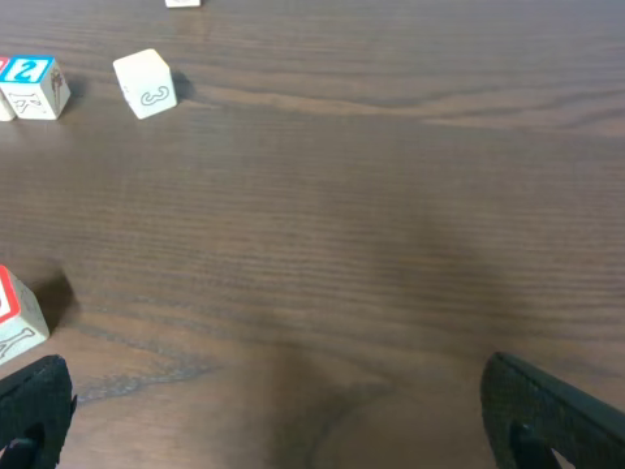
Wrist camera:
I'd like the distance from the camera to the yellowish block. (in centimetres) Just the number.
27.6
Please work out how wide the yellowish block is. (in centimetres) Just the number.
3.3
